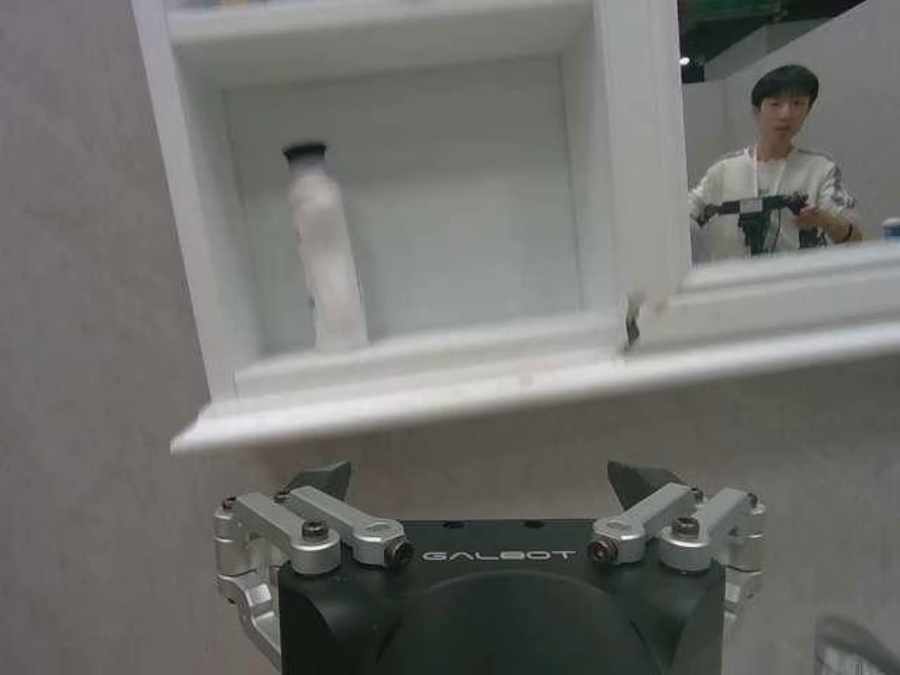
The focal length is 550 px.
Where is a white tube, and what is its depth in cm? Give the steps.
Position in the image: (324, 253)
Endpoints: (306, 142), (343, 349)
Size in the image = sqrt((343 - 306)^2 + (349 - 142)^2) = 210 px
Actual size ≈ 16.4 cm
Depth = focal length * actual size / size in the image = 550 * 16.4 / 210 = 43.0 cm
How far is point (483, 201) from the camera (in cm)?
50.1
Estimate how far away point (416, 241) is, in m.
0.502
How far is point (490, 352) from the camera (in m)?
0.435
